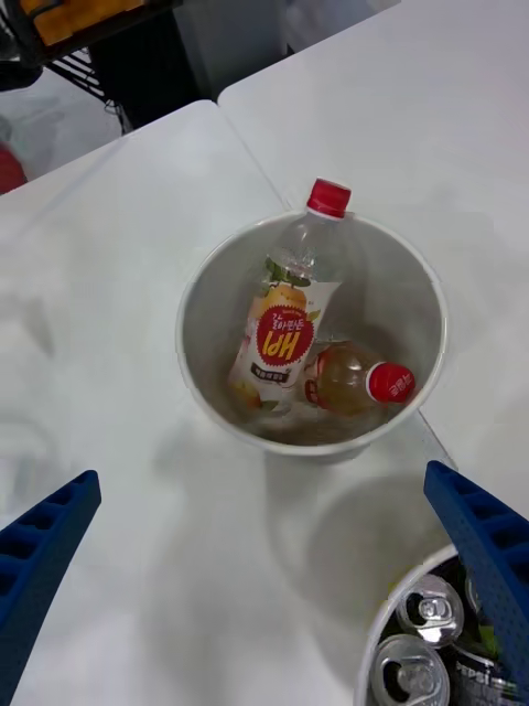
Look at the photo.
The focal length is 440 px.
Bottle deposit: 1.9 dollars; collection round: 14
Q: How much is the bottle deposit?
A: The bottle deposit is 1.9 dollars.
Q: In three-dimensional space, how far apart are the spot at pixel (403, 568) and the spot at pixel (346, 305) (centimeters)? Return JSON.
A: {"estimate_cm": 28.1}
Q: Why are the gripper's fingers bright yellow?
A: They aren't yellow; they're dark blue.
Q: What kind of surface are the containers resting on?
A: A smooth white tabletop
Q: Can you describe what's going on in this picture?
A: A round whitish bin on a white surface holds two plastic bottles with red caps, one of them with a colorful fruit label. Another container at the lower right is filled with drink cans. Blue gripper fingers reach in from both sides of the view.
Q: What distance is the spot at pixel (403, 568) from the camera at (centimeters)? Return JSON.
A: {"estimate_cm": 44.8}
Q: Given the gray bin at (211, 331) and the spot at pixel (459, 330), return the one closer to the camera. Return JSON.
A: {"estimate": "gray bin at (211, 331)"}
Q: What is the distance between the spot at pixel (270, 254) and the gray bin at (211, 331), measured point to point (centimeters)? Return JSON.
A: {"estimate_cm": 9.3}
